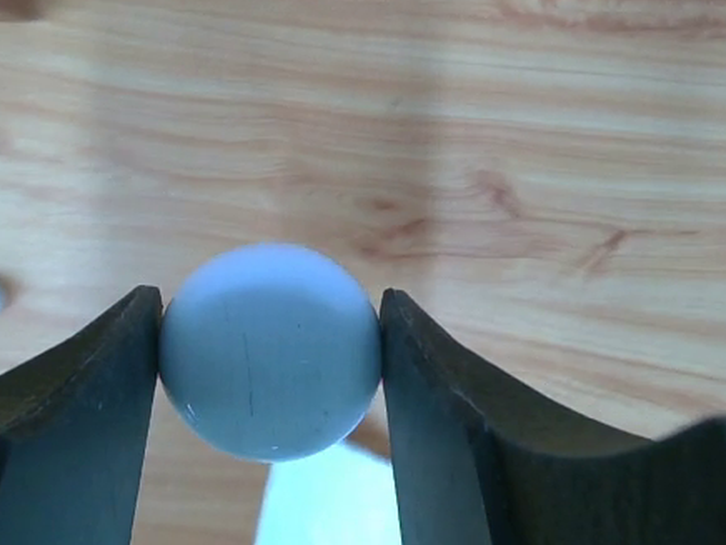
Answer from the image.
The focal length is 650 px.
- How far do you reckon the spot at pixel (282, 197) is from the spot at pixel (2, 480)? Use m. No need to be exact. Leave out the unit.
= 0.15
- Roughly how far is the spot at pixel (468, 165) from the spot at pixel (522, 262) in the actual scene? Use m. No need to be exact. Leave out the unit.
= 0.04
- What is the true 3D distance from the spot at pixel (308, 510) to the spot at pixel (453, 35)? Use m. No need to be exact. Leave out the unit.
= 0.16
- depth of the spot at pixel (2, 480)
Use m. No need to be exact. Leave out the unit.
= 0.07
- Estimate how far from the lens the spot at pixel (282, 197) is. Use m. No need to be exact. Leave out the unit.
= 0.20
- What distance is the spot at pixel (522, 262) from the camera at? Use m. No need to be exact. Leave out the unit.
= 0.21
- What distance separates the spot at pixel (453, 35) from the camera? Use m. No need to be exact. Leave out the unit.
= 0.20
